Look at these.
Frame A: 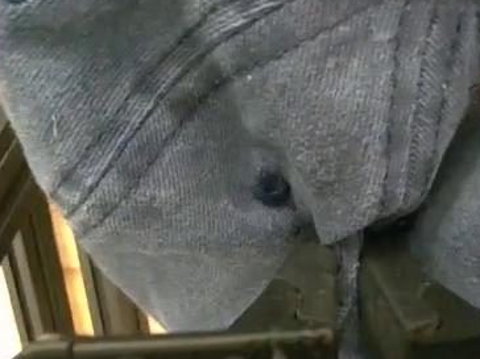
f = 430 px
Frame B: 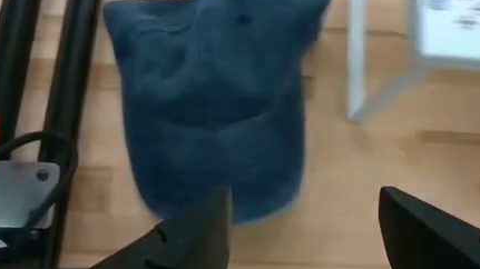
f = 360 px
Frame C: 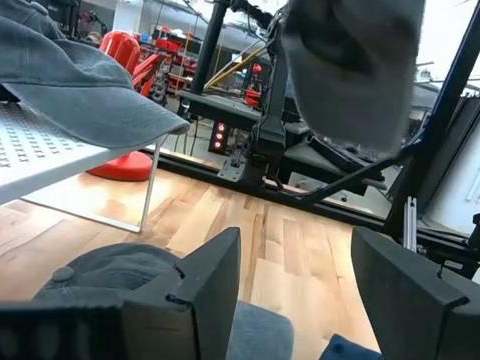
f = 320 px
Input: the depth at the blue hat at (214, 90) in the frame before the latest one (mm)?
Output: About 288 mm
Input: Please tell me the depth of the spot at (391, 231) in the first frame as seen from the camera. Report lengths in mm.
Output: About 92 mm
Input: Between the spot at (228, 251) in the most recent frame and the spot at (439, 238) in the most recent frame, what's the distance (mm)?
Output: About 747 mm
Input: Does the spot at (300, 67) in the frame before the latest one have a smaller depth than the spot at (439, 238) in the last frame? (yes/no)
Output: Yes
